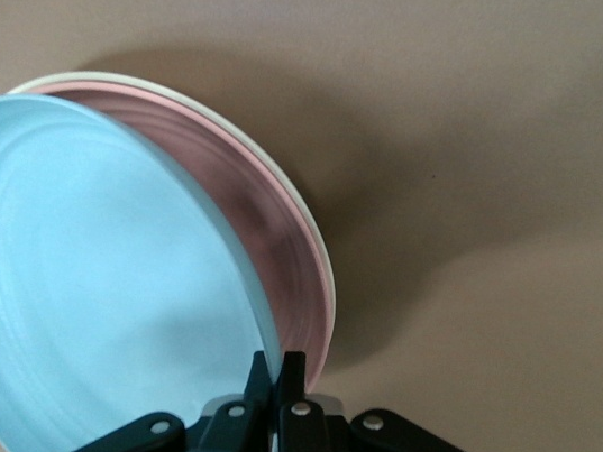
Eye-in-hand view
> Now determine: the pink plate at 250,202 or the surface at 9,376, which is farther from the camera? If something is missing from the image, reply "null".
The surface at 9,376.
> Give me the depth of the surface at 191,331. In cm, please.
Approximately 18.3 cm.
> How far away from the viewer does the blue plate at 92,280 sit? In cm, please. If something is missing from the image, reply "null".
Approximately 19.1 cm.
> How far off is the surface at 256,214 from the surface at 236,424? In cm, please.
Approximately 8.7 cm.
